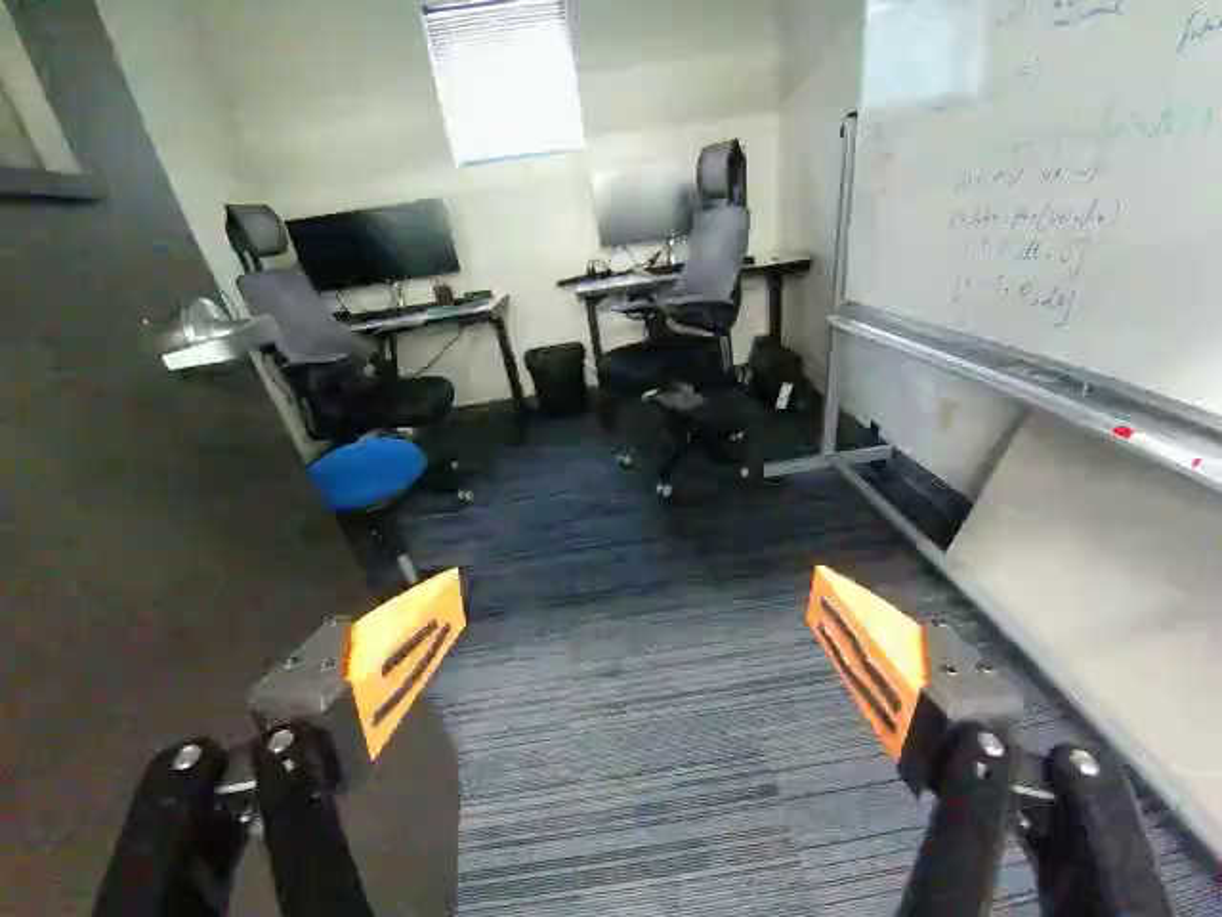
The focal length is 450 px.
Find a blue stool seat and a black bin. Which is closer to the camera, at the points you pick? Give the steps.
Blue stool seat: pixel (367, 474), depth ≈ 116.4 cm
Black bin: pixel (560, 375), depth ≈ 276.6 cm
Comparison: 116.4 < 276.6
Answer: blue stool seat
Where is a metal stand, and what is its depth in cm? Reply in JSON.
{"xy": [839, 289], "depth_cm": 153.2}
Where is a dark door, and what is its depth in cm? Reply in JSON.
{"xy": [134, 497], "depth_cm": 39.0}
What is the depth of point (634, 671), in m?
1.205
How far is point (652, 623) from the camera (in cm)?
133.7
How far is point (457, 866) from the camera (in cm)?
87.6
